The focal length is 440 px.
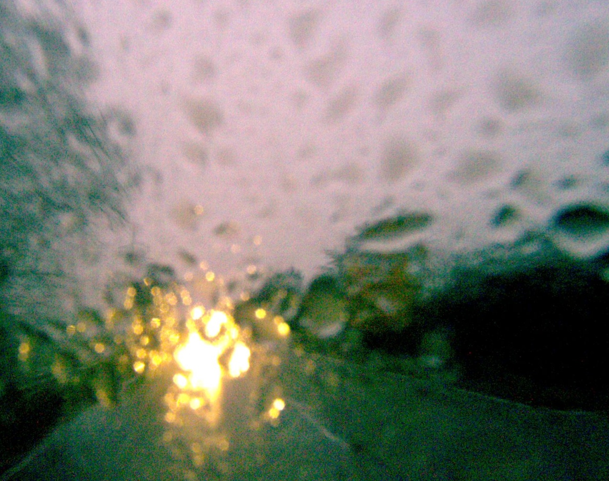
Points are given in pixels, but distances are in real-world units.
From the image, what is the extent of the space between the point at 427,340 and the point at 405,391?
16.1 metres

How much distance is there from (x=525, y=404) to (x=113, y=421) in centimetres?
780

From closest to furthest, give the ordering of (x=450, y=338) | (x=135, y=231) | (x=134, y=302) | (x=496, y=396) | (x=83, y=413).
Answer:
(x=83, y=413) → (x=496, y=396) → (x=135, y=231) → (x=450, y=338) → (x=134, y=302)

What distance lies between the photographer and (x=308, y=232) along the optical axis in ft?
77.3

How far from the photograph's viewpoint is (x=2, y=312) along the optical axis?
1063 centimetres

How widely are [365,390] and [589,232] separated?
35.1ft

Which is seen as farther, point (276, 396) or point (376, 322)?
point (376, 322)

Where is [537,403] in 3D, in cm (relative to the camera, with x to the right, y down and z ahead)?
(430, 317, 911)

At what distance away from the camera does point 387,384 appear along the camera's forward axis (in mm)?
11956

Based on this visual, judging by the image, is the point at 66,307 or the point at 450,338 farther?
the point at 450,338

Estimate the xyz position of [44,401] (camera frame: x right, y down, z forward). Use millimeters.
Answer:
(-6323, 3819, 9150)

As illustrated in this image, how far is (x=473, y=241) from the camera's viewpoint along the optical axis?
22.9 meters

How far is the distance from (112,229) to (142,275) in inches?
1185

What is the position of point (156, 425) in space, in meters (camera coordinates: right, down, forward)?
(-2.45, 3.05, 6.62)

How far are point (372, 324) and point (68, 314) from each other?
1467 centimetres

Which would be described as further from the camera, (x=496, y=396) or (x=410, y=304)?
(x=410, y=304)

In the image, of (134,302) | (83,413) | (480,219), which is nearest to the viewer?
(83,413)

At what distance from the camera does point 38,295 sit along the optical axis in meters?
13.7

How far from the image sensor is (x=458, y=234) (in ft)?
75.8

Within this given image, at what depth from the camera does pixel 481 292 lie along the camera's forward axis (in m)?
23.3

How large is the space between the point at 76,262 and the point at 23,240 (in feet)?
14.1

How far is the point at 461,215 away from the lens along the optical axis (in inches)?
909

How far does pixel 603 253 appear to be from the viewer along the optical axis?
1612 cm
